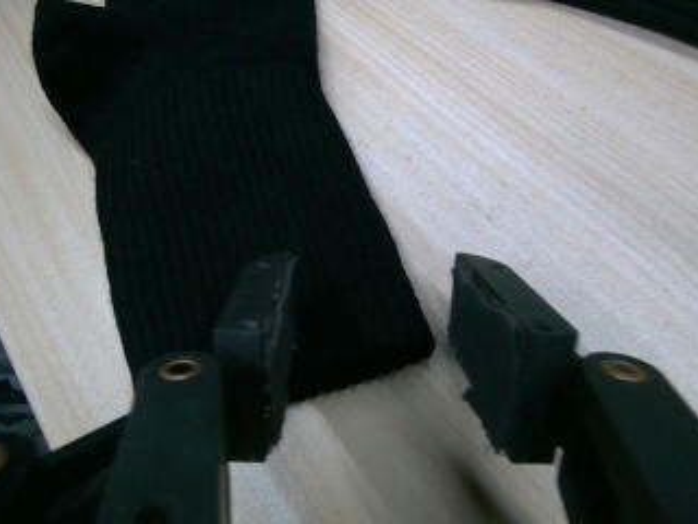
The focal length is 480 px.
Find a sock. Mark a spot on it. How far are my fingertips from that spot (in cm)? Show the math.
Where the fingertips would meet: pixel (368, 289), depth ≈ 11.2 cm
Sock: pixel (182, 86), depth ≈ 14.9 cm
Ahead = object depth − fingertip depth = 14.9 − 11.2 = 3.7 cm
Right of the fingertips ≈ -5.6 cm
Down from the fingertips ≈ -6.2 cm
Total distance = √(ahead² + right² + down²) = √(3.7² + (-5.6)² + (-6.2)²) = 9.1 cm
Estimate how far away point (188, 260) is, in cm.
11.1
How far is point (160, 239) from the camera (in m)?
0.118
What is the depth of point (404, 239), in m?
0.123
